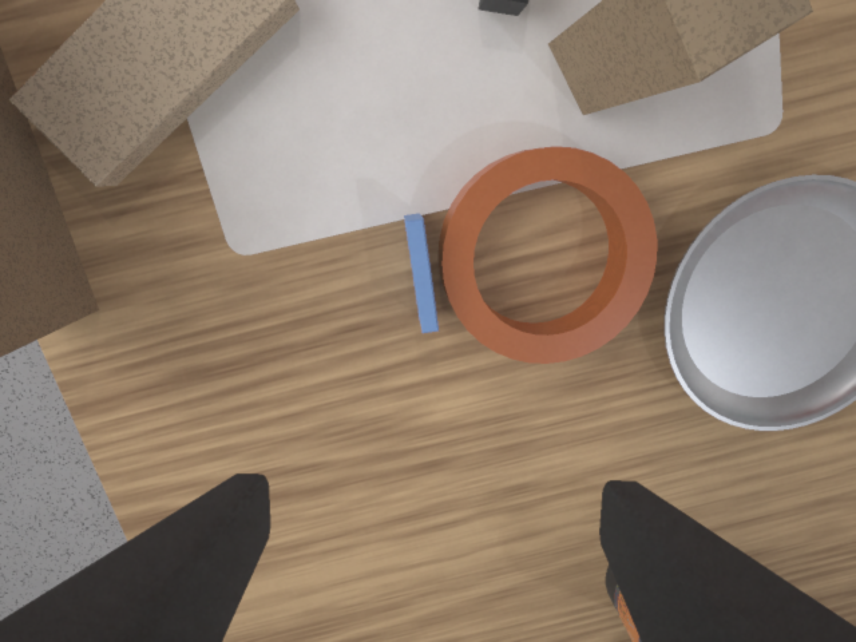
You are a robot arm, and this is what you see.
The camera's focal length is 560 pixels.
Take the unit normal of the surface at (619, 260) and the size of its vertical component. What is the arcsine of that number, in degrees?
1
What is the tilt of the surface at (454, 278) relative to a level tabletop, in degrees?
0
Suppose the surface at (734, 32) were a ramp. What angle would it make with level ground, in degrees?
0
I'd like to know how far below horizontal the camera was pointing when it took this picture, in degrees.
75
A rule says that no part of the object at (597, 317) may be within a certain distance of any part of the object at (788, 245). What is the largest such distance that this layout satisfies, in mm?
16
